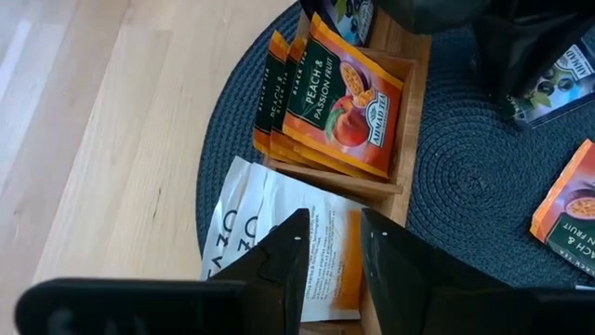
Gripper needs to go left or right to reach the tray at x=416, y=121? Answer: Right.
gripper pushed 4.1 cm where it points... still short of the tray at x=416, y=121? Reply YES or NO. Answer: YES.
